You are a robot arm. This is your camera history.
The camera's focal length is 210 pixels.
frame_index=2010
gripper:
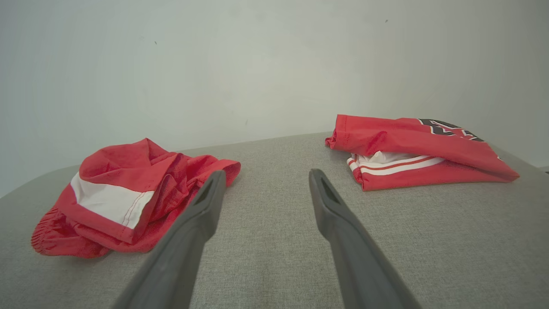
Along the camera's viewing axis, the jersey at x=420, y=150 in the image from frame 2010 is 0.27 meters out.
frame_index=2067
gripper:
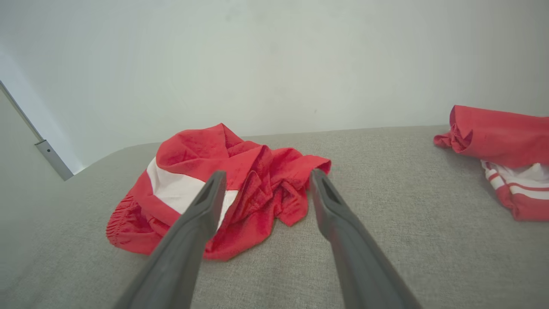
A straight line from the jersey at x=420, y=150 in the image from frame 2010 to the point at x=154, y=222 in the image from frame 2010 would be 0.34 meters long.
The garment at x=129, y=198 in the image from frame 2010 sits 0.23 meters from the camera.
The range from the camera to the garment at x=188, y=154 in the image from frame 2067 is 0.24 meters.
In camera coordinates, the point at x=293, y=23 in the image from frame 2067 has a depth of 0.47 meters.
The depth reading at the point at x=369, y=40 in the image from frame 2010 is 0.51 meters.
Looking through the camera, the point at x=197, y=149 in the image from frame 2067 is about 0.25 meters away.
